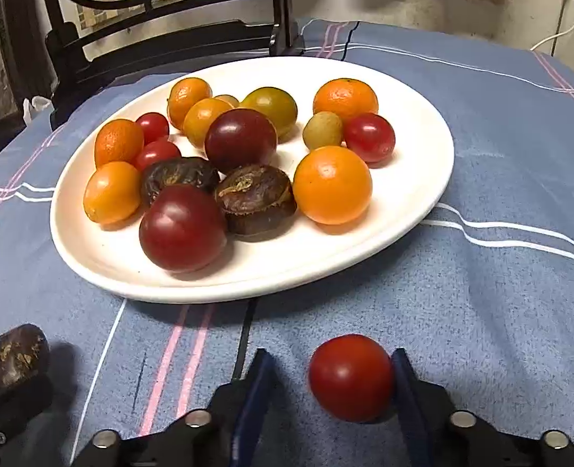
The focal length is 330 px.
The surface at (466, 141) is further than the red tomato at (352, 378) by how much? The surface at (466, 141) is farther by 0.118 m.
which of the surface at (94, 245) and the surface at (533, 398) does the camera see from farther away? The surface at (94, 245), I'd say.
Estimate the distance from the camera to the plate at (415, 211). The camera is 0.126 m from the plate at (415, 211).
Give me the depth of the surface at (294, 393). Looks like 0.114 m.
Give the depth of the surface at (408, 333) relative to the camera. That's 0.123 m.
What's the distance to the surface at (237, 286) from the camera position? 0.109 m.
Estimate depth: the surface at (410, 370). The surface at (410, 370) sits about 0.094 m away.
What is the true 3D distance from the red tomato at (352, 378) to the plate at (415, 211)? Just about 0.072 m.
